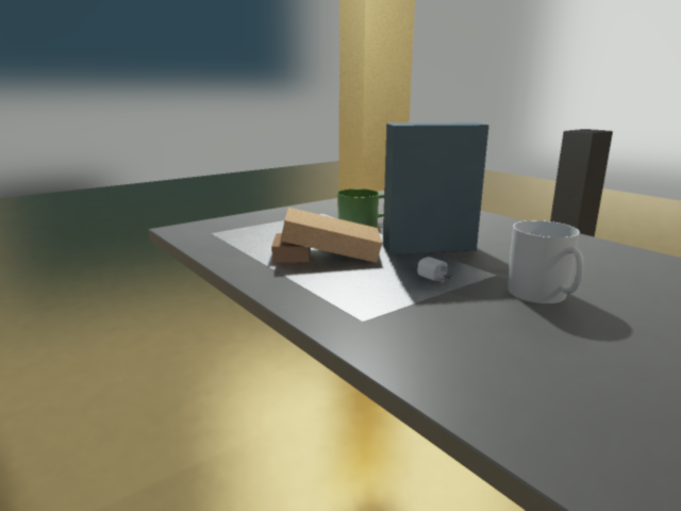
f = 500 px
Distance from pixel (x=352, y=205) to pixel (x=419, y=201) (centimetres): 21.0
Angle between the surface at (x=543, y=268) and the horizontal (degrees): 89
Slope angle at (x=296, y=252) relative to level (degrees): 90
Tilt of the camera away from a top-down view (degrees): 71
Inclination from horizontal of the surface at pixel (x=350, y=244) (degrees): 90
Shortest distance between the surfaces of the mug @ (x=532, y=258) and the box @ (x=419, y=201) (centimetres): 17.1
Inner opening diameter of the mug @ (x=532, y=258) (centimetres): 9.5
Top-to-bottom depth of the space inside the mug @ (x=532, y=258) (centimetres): 10.8
